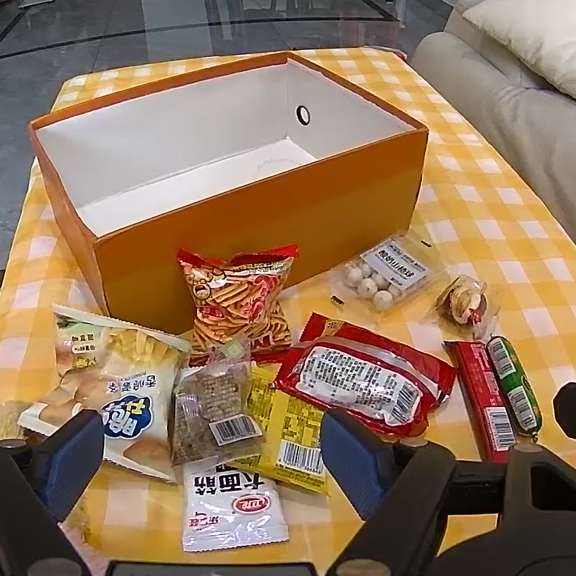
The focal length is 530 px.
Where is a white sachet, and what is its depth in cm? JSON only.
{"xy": [234, 504], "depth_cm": 29.9}
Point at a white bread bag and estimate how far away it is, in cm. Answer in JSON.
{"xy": [117, 388], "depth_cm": 32.8}
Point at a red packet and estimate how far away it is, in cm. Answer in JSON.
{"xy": [364, 381], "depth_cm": 33.1}
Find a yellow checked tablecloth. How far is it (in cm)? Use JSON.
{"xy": [477, 219], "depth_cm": 48.3}
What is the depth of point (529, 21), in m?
0.70
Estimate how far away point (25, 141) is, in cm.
149.6
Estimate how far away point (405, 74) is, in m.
0.75
